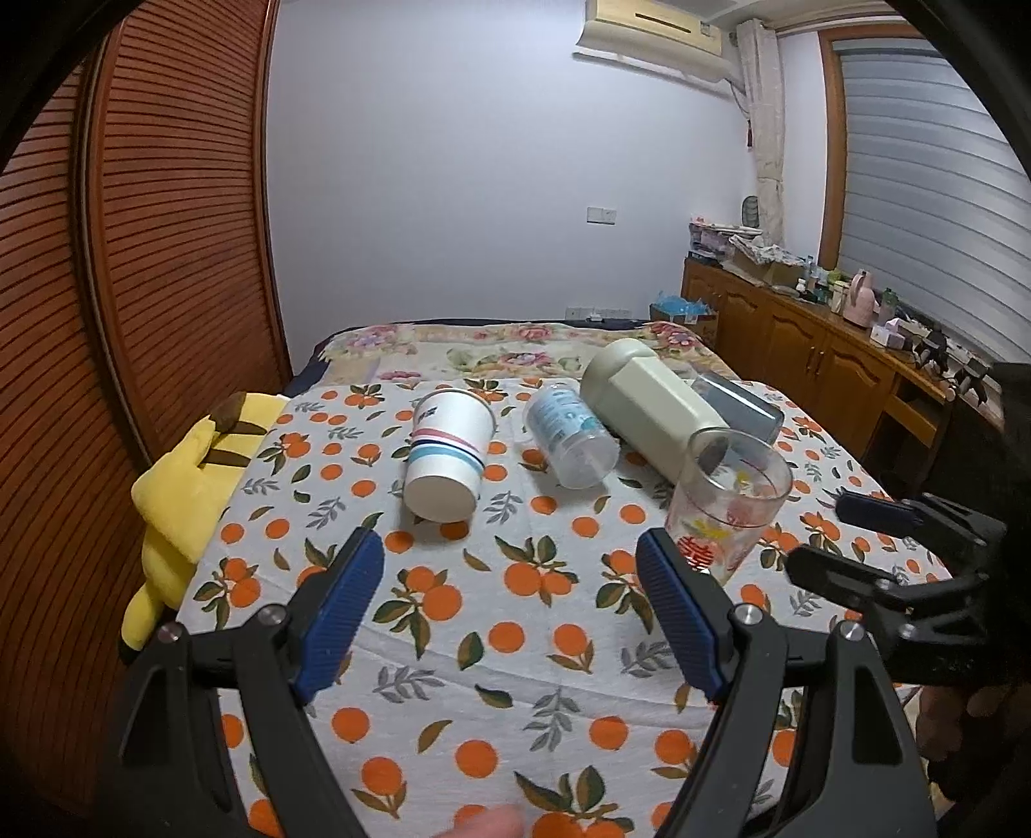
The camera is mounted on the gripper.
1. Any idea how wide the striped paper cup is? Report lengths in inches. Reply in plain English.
To fit around the striped paper cup, the fingers should spread 2.1 inches.
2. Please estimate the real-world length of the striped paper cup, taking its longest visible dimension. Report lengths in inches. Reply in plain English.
Based on the photo, the length of the striped paper cup is estimated at 4.0 inches.
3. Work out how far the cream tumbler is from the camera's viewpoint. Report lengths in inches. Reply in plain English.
The cream tumbler is at a depth of 12.5 inches.
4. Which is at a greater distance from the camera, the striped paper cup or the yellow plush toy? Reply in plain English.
Of the striped paper cup and the yellow plush toy, the one farther from the camera is the yellow plush toy.
